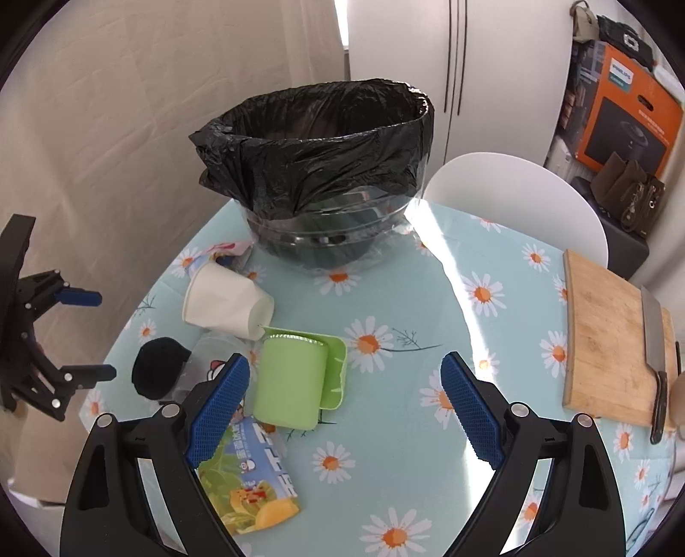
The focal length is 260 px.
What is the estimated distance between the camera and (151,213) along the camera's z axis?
0.477 m

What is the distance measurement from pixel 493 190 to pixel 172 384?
21.35 inches

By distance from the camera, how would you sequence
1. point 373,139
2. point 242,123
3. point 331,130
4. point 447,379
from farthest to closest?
point 331,130
point 242,123
point 373,139
point 447,379

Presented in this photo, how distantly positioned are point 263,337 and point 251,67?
0.742 meters

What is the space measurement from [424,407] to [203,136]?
0.328 m

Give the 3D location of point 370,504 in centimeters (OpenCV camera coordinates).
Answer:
(2.7, 20.1, 17.8)

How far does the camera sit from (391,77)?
91.5 centimetres

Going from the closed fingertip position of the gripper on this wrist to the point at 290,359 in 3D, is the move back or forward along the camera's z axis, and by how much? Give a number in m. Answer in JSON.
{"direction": "forward", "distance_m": 0.099}

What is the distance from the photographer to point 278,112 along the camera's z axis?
31.2 centimetres

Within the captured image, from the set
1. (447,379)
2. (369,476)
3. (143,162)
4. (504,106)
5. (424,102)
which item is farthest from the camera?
(504,106)

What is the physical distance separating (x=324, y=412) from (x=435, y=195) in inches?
15.23

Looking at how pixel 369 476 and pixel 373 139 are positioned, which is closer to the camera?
pixel 373 139

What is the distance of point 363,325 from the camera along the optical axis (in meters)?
0.286

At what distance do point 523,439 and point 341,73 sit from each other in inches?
52.38

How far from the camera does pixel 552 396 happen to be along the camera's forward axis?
0.682 ft

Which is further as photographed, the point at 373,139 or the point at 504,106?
the point at 504,106

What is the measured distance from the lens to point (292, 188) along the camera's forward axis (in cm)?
19.5

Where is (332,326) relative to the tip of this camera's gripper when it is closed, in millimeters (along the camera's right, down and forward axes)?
(-10, 9, 160)

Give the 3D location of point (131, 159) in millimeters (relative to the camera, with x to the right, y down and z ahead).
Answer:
(-441, -263, 374)

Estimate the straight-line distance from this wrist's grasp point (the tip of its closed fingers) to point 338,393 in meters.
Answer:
0.110

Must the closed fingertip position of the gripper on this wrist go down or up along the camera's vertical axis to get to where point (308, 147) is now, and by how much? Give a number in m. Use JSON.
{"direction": "up", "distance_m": 0.134}

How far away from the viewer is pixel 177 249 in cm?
58.5

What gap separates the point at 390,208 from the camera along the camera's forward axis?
0.243 meters

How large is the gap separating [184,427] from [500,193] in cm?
51.4

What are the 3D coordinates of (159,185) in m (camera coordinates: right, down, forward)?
(-0.418, -0.229, 0.471)

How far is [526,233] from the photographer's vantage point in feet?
1.228

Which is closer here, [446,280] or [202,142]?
[202,142]
